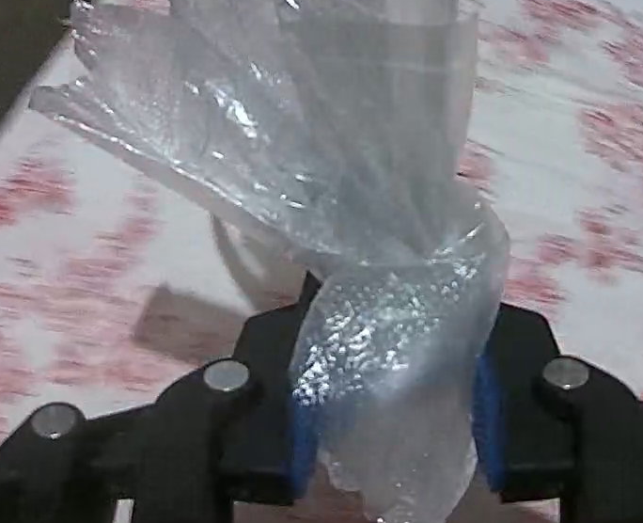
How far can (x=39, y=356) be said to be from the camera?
157 millimetres

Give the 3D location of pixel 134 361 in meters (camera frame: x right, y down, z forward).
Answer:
(-0.053, 0.030, 0.158)

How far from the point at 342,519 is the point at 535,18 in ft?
0.689

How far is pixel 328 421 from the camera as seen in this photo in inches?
3.76

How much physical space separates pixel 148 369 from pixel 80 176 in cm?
7.4

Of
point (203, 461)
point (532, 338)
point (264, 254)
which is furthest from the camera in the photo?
point (264, 254)

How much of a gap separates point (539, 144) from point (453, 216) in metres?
0.099

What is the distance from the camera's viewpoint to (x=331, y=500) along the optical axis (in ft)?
0.448

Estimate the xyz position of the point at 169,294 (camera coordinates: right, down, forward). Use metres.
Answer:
(-0.045, 0.011, 0.169)

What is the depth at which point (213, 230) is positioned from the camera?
17.9 centimetres

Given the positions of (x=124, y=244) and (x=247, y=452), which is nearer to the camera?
(x=247, y=452)

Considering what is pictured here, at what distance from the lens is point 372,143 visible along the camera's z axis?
9.2cm

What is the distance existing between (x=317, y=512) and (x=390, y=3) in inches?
4.60

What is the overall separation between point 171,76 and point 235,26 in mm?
15

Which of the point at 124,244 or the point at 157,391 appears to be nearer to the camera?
the point at 157,391

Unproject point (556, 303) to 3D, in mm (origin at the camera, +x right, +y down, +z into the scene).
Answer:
(65, 14, 152)

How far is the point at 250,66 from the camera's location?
92 millimetres

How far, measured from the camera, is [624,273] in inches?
6.08

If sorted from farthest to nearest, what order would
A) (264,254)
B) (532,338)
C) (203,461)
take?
(264,254)
(532,338)
(203,461)

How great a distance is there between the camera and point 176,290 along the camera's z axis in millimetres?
169

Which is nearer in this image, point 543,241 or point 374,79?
point 374,79

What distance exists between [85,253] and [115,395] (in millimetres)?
48

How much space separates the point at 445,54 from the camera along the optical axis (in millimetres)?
86
